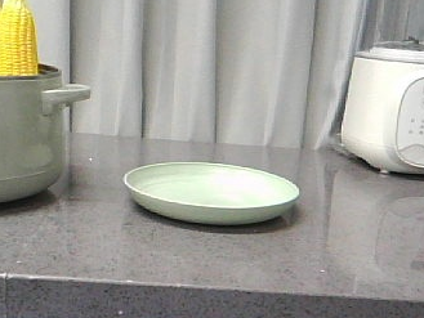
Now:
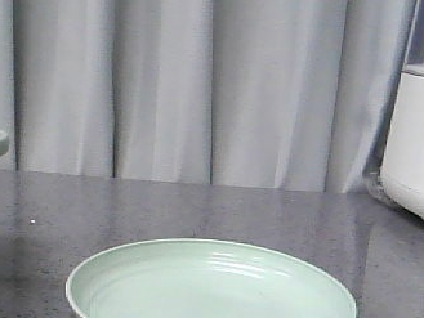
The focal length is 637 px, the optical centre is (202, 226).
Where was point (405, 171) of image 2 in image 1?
[354, 128]
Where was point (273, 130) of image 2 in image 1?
[262, 102]
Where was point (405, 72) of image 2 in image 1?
[356, 56]
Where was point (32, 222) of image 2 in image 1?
[90, 159]
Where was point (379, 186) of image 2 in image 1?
[341, 143]
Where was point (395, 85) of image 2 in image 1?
[350, 66]
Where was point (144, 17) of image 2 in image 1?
[165, 17]
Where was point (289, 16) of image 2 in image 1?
[272, 16]
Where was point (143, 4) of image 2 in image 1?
[165, 8]
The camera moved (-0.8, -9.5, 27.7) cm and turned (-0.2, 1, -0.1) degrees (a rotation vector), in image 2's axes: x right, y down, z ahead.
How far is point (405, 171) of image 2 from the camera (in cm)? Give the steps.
In image 1: (354, 128)
Lens distortion: small
Without the rotation = (354, 128) rotated by (0.2, -1, 0.1) degrees = (343, 126)
Parallax in x = 343 − 405 = -62 px
Pixels from centre = 343 − 202 = 141 px
Depth = (focal length × move right − pixels from centre × move ahead) / parallax = (637 × (-0.8) − 141 × 27.7) / (-62) = (-509.6 − 3905.7) / (-62) = -4415.3 / (-62) = 71.2 cm
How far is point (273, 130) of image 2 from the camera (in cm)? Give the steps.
In image 1: (262, 102)
Lens distortion: small
Without the rotation = (262, 102) rotated by (0.2, -1, 0.1) degrees = (251, 100)
Parallax in y = 100 − 130 = -30 px
Pixels from centre = 100 − 226 = -126 px
Depth = (focal length × move down − pixels from centre × move ahead) / parallax = (637 × (-9.5) − (-126) × 27.7) / (-30) = (-6051.5 − (-3490.2)) / (-30) = -2561.3 / (-30) = 85.4 cm
